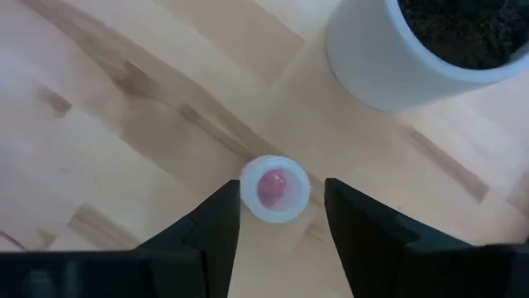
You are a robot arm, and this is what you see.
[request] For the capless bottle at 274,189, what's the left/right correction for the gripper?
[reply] 0.5 centimeters to the left.
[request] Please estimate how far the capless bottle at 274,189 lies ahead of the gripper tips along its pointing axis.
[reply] Approx. 2.5 centimeters.
